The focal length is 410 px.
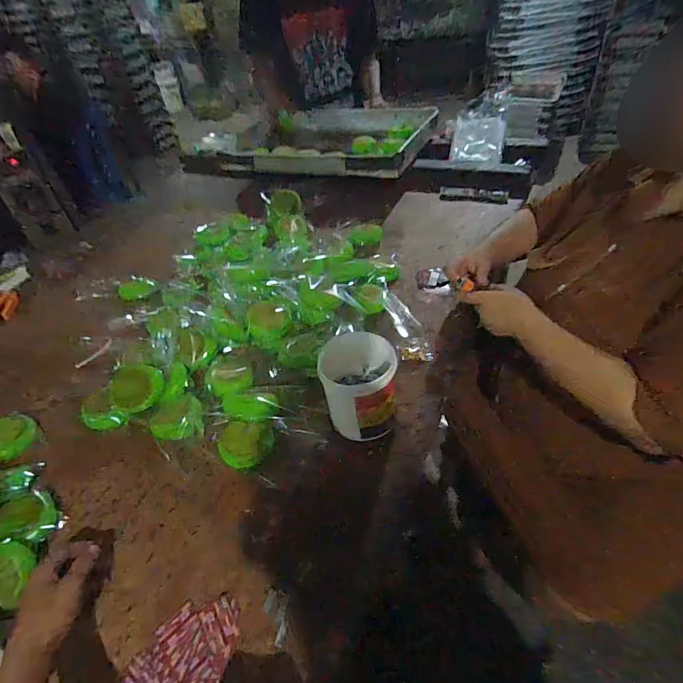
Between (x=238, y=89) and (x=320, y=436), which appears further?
(x=238, y=89)

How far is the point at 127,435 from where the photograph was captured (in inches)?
24.51

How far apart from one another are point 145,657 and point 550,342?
675 millimetres

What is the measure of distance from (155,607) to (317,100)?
1556 millimetres

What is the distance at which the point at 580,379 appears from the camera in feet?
2.022

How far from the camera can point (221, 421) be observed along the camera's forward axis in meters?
0.638

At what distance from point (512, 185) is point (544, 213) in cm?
22.5

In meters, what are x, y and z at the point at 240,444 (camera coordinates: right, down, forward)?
(-0.152, 0.155, 0.611)

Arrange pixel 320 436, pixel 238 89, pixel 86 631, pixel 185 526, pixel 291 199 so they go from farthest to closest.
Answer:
pixel 238 89
pixel 291 199
pixel 320 436
pixel 185 526
pixel 86 631

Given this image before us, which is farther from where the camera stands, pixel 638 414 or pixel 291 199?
pixel 291 199

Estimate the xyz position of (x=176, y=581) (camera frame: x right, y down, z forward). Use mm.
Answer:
(-205, 298, 495)

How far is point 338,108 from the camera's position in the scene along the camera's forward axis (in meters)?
1.534

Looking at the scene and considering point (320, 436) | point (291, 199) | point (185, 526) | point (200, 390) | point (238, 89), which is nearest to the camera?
point (185, 526)

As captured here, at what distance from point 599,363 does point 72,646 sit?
2.458 feet

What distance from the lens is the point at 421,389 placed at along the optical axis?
26.77 inches

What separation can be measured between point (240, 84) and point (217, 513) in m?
1.446

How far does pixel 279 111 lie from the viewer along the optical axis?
4.928ft

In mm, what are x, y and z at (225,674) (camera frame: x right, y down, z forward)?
(-126, 359, 422)

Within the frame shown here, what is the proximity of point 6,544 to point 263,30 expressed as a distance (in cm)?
156.7

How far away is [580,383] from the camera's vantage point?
616 millimetres

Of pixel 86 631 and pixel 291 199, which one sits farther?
pixel 291 199

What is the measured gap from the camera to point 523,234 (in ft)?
2.929

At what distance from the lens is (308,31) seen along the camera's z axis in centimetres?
143.5
